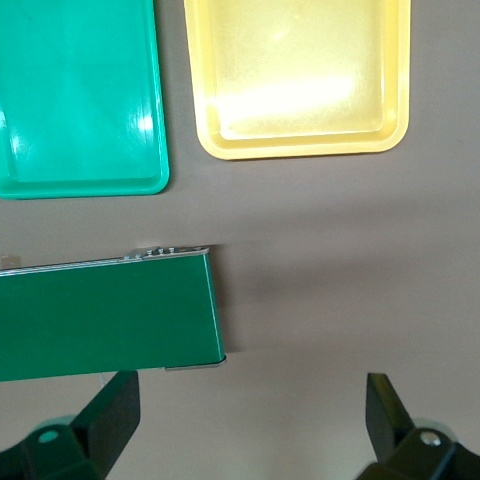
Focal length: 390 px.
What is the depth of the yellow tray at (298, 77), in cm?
47.8
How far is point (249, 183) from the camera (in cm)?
53.0
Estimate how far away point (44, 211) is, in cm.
54.7
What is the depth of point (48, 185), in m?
0.53
